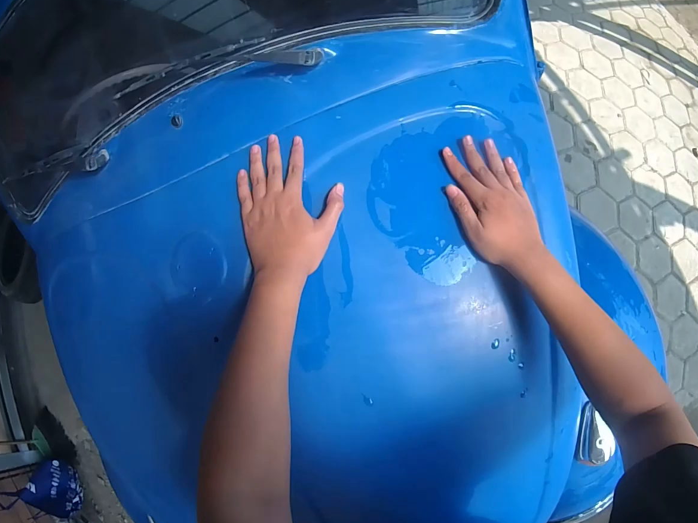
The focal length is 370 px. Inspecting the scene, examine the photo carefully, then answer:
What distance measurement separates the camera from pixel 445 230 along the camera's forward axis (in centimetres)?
45.4

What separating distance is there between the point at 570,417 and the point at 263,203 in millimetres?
552

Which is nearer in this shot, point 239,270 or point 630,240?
point 239,270

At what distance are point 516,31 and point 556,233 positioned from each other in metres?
0.353

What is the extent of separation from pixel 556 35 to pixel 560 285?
5.846ft

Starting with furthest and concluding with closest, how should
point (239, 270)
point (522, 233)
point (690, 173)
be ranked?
1. point (690, 173)
2. point (239, 270)
3. point (522, 233)

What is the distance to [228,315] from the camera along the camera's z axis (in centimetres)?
45.7

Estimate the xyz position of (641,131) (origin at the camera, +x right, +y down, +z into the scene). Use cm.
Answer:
(139.2, -64.8, 128.1)

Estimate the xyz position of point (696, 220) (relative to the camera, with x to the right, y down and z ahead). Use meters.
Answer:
(1.651, -0.192, 1.165)

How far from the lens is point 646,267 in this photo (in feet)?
3.870

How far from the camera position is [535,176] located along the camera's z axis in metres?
0.469

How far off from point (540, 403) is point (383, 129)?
1.475ft

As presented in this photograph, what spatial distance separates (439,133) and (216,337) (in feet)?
1.324

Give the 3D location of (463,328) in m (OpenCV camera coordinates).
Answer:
(0.144, 0.087, 0.449)

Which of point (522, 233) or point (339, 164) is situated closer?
point (522, 233)

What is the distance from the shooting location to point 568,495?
1.851 ft

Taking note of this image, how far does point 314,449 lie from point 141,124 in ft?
1.802

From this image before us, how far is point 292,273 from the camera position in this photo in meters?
0.412

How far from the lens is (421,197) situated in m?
0.459

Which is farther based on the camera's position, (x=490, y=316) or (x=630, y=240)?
(x=630, y=240)

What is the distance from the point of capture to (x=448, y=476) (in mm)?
453

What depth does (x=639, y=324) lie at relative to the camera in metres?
0.549

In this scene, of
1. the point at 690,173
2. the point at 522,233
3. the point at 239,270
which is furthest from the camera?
the point at 690,173
